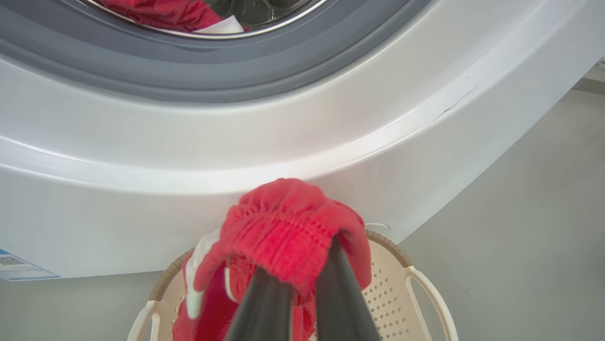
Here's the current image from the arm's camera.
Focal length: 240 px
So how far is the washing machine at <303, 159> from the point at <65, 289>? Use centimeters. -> 39.1 centimeters.
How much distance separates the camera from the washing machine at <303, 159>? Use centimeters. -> 22.8 centimeters.
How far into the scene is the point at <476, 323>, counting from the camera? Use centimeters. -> 39.5 centimeters.
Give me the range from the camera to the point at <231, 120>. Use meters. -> 0.199 meters.
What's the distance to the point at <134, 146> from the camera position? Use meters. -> 0.204 meters.
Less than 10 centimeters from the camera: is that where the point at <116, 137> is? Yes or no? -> No.
